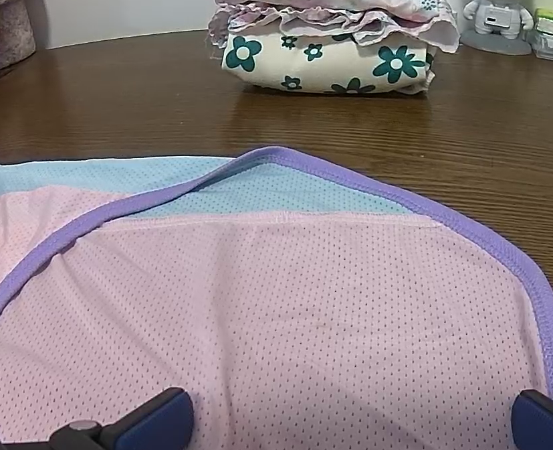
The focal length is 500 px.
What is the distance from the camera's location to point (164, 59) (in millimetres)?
495

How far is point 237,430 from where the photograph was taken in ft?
0.47

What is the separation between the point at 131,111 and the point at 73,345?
24.7 cm

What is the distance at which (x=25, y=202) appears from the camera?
26.9 centimetres

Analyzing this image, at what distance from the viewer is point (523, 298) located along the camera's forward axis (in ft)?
0.57

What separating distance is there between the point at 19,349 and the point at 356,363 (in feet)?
0.44

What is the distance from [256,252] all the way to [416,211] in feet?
0.25

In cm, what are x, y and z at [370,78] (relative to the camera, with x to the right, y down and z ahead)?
(6.4, -10.6, 34.1)

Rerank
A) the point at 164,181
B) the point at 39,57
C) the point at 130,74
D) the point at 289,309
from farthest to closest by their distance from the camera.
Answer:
the point at 39,57, the point at 130,74, the point at 164,181, the point at 289,309

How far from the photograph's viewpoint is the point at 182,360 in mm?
169

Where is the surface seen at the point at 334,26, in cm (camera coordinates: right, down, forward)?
(3.7, -14.2, 33.5)

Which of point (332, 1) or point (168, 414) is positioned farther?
point (332, 1)

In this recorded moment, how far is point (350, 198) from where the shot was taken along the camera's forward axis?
9.45 inches

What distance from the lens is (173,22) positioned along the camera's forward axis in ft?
2.05

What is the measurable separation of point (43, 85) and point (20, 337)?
0.40 meters

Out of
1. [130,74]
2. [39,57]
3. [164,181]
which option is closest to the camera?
[164,181]

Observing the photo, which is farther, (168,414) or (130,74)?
(130,74)

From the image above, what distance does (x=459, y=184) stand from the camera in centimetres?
25.4

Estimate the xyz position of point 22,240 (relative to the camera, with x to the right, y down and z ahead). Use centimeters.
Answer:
(-13.6, 0.5, 24.0)

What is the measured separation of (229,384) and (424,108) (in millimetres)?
259

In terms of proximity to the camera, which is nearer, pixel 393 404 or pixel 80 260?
pixel 393 404

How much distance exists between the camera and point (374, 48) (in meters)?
0.33

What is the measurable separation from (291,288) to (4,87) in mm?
515
